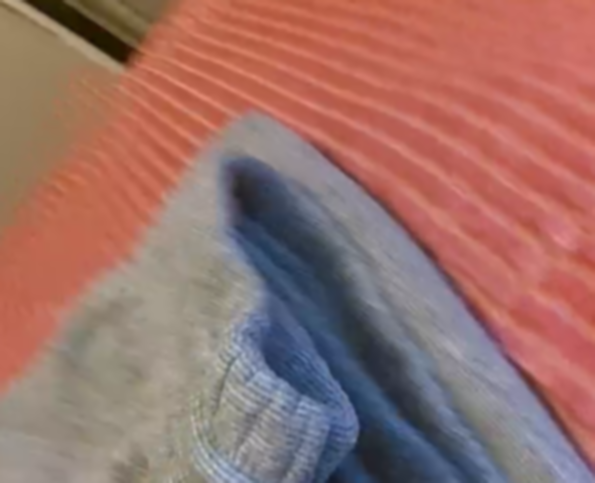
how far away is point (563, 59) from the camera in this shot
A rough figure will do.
approx. 219 mm
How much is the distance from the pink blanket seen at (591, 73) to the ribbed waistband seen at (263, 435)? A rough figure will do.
approx. 174 mm
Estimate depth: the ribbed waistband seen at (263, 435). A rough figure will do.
approx. 111 mm
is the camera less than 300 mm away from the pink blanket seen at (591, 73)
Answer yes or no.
yes
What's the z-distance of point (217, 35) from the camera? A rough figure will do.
approx. 443 mm
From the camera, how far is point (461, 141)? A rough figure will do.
approx. 234 mm
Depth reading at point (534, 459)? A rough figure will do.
approx. 145 mm
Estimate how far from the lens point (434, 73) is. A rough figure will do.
approx. 263 mm
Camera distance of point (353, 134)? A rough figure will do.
approx. 280 mm
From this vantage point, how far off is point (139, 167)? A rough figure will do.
approx. 422 mm
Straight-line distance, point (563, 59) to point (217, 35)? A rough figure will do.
approx. 280 mm
